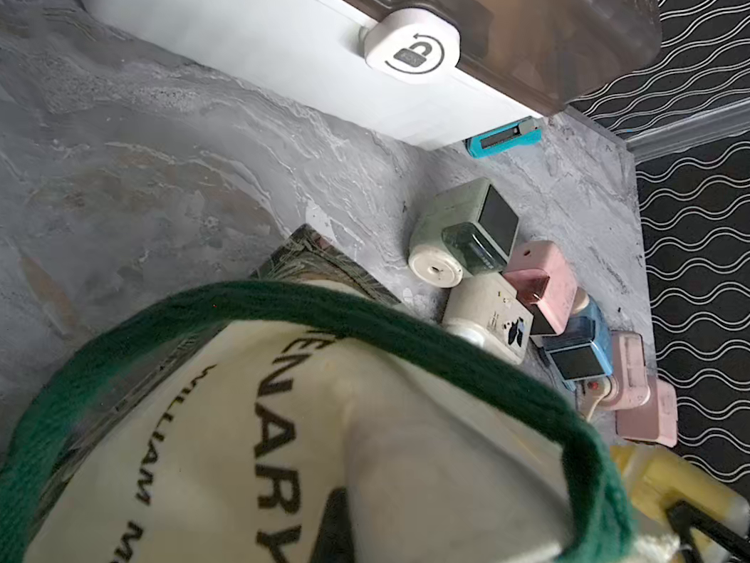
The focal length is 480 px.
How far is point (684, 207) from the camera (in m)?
0.811
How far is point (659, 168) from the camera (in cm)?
85.2
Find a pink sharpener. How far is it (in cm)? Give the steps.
Pixel: (649, 421)
Opposite edges: (615, 412), (676, 412)
Span in the image = 676 − 615 = 61 px
Real span ≈ 7.8 cm
Depth = focal length × real span ÷ span in the image = 480 × 7.8 ÷ 61 = 61.4 cm
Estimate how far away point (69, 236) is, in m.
0.265
